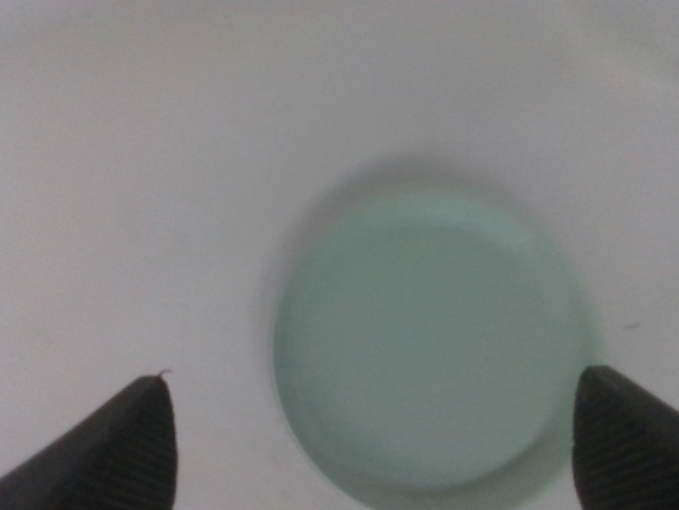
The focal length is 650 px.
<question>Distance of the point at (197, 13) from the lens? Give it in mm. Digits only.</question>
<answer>432</answer>
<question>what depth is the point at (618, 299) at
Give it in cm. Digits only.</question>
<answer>40.8</answer>
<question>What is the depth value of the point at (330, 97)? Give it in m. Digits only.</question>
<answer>0.429</answer>
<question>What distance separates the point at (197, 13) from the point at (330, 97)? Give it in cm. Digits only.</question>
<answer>10.3</answer>
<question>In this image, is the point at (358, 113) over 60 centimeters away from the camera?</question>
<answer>No</answer>
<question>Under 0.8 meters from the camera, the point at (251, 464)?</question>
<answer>Yes</answer>
